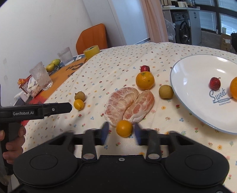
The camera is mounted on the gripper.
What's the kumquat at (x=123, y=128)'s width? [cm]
The kumquat at (x=123, y=128): about 2.5 centimeters.

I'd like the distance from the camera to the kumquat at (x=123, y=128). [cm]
Depth: 15.5 centimeters.

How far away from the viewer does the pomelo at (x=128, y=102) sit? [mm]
It's 204 millimeters away.

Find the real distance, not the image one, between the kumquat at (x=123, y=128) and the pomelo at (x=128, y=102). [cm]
About 6.1 centimeters apart.

